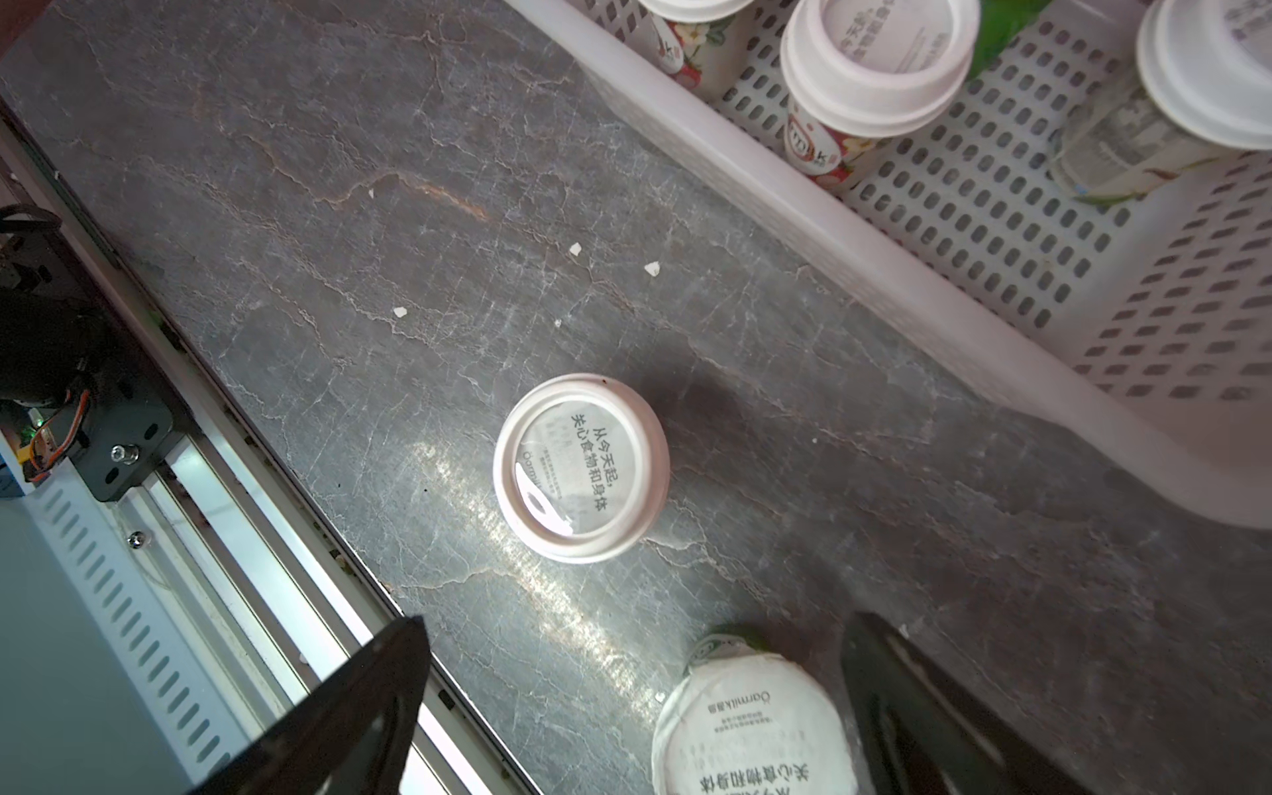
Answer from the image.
To pick up the yogurt cup @ (580, 448), how wide is it across? Reply in plain English. Answer: The breadth of the yogurt cup @ (580, 448) is about 6.9 cm.
Find the distance between the yogurt cup @ (580, 448) and the camera. Reply in plain English. Answer: The photo places the yogurt cup @ (580, 448) at a depth of 18.5 cm.
